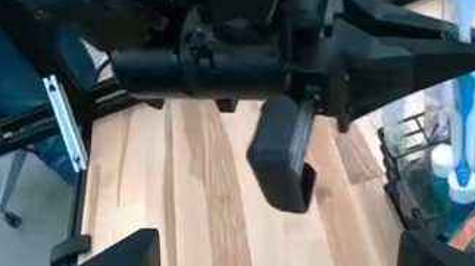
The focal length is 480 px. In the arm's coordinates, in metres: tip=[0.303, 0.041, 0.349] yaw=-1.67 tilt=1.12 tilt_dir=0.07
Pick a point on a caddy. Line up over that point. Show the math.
Caddy: pixel (455, 202)
Going straight down, the gripper lands: below the picture
Error right in the picture: about 0.091 m
Error up in the picture: about 0.188 m
Picture right, in the arm's axes = (cos(yaw), sin(yaw)) = (cos(-1.67), sin(-1.67)) = (-0.099, -0.995)
Picture up, in the arm's axes = (-sin(yaw), cos(yaw)) = (0.995, -0.099)
Move = error right * picture right + error up * picture up = 0.091 * (-0.099, -0.995) + 0.188 * (0.995, -0.099) = (0.178, -0.109) m
Target = tip + move = (0.303, 0.041) + (0.178, -0.109) = (0.481, -0.068) m
Length of the move = sqrt(0.178^2 + (-0.109)^2) = 0.209 m
Lined up to begin with (within 0.02 m)? 0.209 >= 0.02, so no
